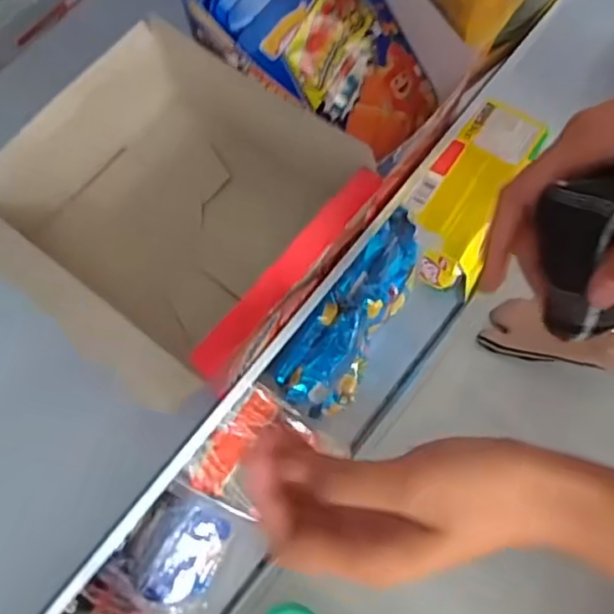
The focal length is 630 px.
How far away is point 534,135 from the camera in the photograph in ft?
2.33

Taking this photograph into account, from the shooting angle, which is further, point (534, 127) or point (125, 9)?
point (534, 127)

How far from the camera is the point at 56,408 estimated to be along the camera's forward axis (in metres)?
0.60

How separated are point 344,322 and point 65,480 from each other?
0.29 meters

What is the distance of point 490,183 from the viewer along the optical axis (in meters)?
0.69

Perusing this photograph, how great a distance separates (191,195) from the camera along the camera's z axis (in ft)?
1.32

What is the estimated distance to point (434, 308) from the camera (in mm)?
761

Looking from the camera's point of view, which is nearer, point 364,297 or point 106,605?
point 106,605

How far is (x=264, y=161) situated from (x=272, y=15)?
0.09m

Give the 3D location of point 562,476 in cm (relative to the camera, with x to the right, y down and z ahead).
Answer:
(10.0, 6.6, 24.9)

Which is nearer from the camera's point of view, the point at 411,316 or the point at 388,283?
the point at 388,283

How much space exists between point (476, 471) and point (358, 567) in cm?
5.8

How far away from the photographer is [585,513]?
0.810ft

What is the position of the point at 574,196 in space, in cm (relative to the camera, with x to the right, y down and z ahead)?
(10.4, -4.3, 24.2)

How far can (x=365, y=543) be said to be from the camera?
24.9cm

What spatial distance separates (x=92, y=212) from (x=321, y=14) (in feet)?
0.60

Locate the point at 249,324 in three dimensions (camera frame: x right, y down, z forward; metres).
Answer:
(-0.029, 0.008, 0.325)

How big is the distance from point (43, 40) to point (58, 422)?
34.1cm

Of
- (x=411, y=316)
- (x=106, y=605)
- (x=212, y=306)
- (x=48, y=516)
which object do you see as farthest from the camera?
(x=411, y=316)

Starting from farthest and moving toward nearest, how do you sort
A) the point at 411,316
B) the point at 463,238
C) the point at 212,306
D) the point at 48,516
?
the point at 411,316 > the point at 463,238 > the point at 48,516 > the point at 212,306

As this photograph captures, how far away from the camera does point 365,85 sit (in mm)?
369

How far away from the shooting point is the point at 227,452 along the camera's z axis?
1.686ft

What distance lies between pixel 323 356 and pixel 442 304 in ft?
0.82
